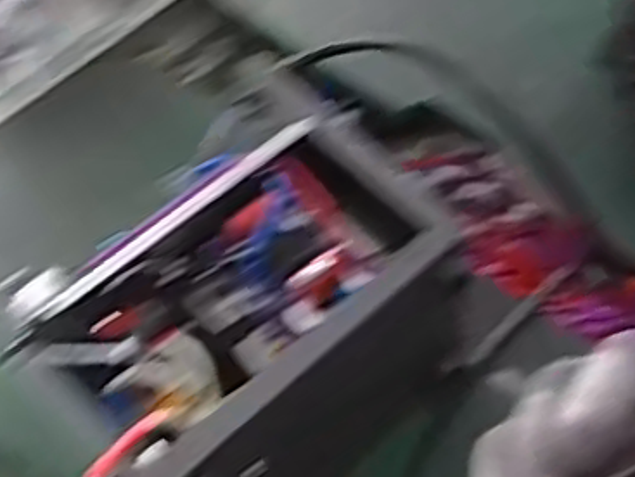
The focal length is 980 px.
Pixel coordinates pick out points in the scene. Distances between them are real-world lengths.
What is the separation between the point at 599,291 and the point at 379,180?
0.776 ft

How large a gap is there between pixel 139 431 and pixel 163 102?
1.461 ft

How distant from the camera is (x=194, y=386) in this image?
51.0 centimetres

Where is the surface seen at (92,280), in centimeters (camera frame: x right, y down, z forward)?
(-11.4, 2.1, 51.6)

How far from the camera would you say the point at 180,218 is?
0.536 meters

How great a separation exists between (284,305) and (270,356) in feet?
0.108

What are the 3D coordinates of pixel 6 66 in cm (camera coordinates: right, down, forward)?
(-25.7, -14.4, 83.1)

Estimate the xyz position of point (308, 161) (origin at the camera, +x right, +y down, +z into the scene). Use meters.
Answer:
(-0.004, -0.044, 0.557)

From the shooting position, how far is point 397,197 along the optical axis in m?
0.532

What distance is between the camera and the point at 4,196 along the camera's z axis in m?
0.830

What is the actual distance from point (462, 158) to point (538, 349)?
0.201 meters

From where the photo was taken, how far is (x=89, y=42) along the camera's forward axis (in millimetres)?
844

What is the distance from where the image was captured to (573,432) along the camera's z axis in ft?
0.924

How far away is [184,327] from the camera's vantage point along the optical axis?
514mm

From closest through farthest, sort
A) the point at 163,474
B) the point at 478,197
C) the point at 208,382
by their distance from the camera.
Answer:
the point at 163,474 → the point at 208,382 → the point at 478,197

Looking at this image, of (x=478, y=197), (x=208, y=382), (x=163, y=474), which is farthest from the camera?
(x=478, y=197)

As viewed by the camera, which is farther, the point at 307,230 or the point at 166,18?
the point at 166,18

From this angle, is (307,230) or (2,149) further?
(2,149)

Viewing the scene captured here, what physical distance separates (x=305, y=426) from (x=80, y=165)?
0.380m

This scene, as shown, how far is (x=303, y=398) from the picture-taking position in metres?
0.562

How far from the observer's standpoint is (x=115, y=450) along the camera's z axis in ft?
1.500

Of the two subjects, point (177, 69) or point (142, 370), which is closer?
point (142, 370)

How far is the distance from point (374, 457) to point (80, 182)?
388 mm
